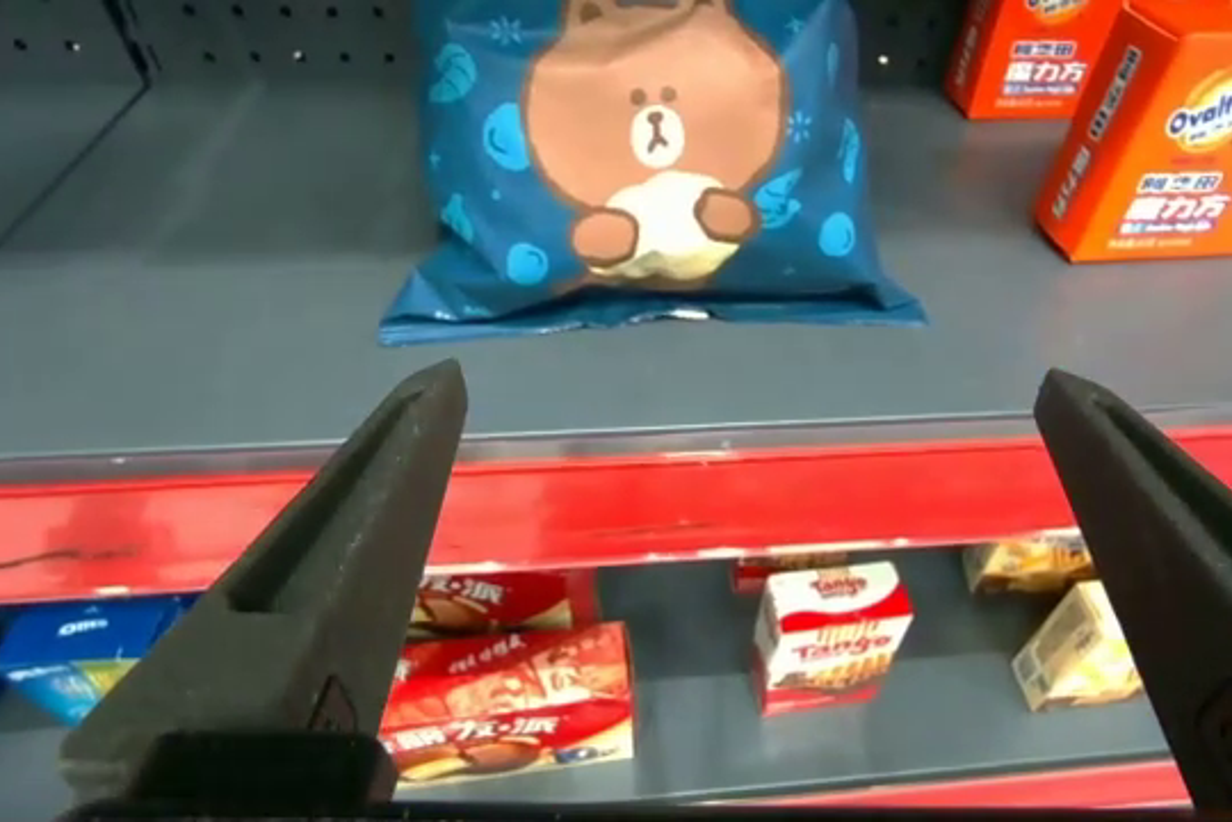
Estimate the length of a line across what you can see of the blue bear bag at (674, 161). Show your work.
Physical size ≈ 16.0 cm
Opposite edges: (427, 171), (865, 154)
Size in the image = √((865 - 427)² + (171 - 154)²) = 438 px
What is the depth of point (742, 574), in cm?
64.3
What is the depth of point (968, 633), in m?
0.641
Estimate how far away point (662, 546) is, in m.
0.267
